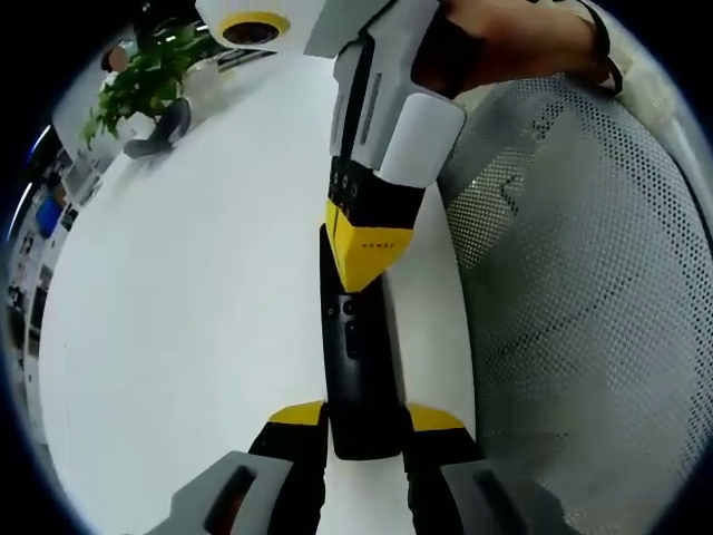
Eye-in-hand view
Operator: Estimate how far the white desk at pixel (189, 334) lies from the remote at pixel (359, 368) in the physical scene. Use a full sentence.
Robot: The actual distance between the remote at pixel (359, 368) and the white desk at pixel (189, 334) is close to 134 mm.
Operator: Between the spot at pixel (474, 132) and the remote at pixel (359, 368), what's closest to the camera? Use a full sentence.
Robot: Comparing how far the spot at pixel (474, 132) and the remote at pixel (359, 368) are from the camera, the nearer is the remote at pixel (359, 368).
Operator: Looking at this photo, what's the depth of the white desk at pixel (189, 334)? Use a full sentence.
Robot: The estimated depth of the white desk at pixel (189, 334) from the camera is 140 mm.
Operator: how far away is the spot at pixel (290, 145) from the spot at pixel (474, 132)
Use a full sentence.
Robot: The 3D distance between the spot at pixel (474, 132) and the spot at pixel (290, 145) comes to 194 mm.
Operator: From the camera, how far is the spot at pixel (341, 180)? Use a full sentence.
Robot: The distance between the lens and the spot at pixel (341, 180) is 89 mm.
